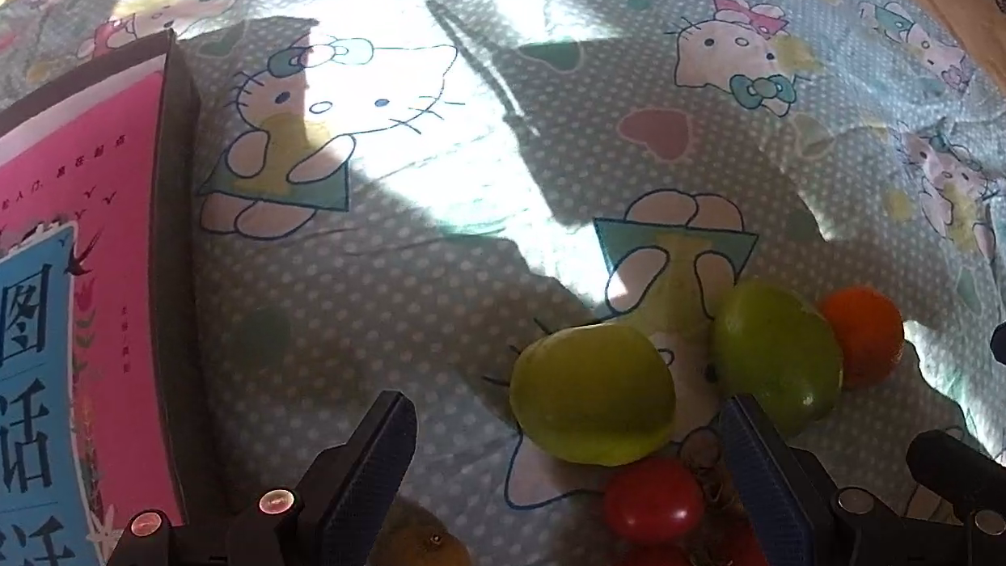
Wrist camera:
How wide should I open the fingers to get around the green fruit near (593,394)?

4.3 centimetres

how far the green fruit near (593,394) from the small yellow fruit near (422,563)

6.1 centimetres

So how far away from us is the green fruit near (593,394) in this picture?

12.0 centimetres

